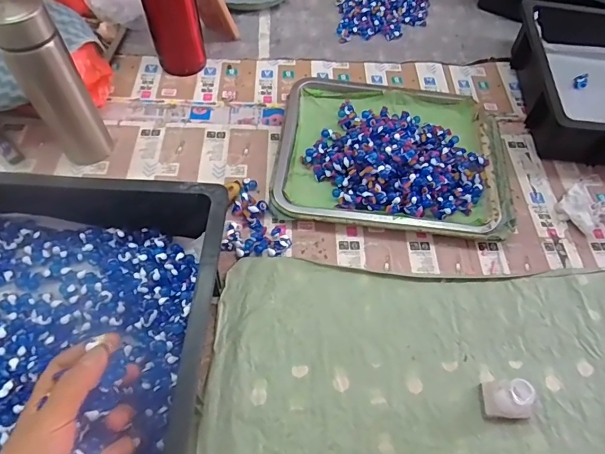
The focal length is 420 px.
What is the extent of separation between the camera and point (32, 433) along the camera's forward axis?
308 mm

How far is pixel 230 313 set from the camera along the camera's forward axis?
49.3 centimetres

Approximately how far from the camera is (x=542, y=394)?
1.465ft

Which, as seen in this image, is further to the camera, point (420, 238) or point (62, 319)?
point (420, 238)

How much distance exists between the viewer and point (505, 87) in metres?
0.717

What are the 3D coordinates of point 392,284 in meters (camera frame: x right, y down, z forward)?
(0.113, 0.072, 0.515)

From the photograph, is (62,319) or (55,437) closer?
(55,437)

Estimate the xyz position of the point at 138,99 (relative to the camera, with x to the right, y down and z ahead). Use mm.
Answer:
(-255, -199, 671)

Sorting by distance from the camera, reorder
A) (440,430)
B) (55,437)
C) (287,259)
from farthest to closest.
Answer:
1. (287,259)
2. (440,430)
3. (55,437)

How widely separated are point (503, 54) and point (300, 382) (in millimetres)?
693

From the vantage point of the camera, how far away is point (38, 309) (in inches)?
18.69

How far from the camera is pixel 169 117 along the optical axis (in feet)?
2.147

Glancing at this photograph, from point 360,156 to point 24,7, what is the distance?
0.403 m

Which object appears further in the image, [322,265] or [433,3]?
[433,3]

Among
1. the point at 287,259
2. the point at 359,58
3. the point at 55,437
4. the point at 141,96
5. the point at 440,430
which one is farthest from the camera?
the point at 359,58

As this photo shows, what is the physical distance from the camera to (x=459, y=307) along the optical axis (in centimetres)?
49.9

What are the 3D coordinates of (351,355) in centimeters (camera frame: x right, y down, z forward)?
(5.6, 14.6, 46.9)

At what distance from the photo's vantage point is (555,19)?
0.659 meters

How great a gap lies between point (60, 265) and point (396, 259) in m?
0.406

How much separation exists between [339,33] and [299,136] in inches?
10.91

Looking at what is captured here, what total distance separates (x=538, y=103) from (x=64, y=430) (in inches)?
27.94

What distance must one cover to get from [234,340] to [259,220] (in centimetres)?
16.2

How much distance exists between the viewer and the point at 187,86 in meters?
0.692
